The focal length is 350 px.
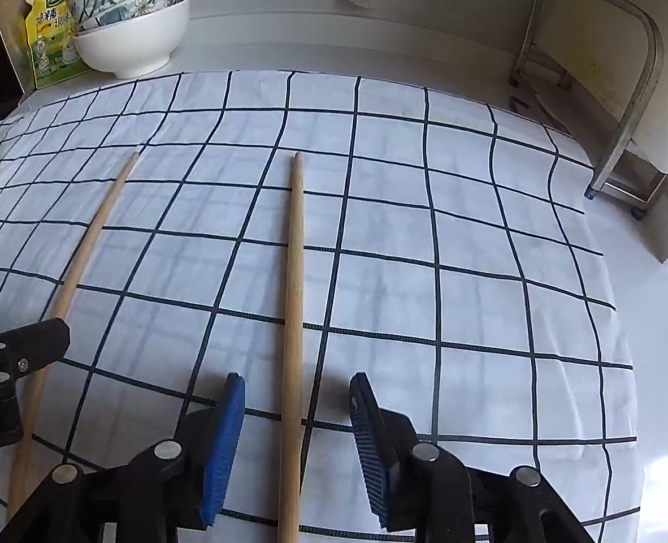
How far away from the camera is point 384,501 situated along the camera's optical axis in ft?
0.22

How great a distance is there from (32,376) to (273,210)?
0.14 m

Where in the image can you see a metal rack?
(594,85)

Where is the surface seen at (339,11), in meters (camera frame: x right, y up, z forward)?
(0.016, 0.304, 0.321)

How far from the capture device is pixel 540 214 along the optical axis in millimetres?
194

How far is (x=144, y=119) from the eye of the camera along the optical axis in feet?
0.73

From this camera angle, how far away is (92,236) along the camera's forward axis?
0.15 meters

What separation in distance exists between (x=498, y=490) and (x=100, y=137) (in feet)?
1.02

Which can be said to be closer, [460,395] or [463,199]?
[460,395]

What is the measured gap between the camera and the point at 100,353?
0.12m

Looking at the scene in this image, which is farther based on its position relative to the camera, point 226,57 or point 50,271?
point 226,57

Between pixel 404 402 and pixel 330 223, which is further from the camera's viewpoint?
pixel 330 223

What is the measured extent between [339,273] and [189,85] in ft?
0.65

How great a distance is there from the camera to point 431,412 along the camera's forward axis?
0.12 metres

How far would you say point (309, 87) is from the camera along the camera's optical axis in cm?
21.7

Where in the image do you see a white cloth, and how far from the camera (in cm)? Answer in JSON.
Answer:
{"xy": [407, 238], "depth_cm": 16.8}

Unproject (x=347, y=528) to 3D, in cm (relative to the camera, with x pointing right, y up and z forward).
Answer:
(0.7, -8.5, 9.3)

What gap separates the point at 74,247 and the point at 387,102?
21.1cm

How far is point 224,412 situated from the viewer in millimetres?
90
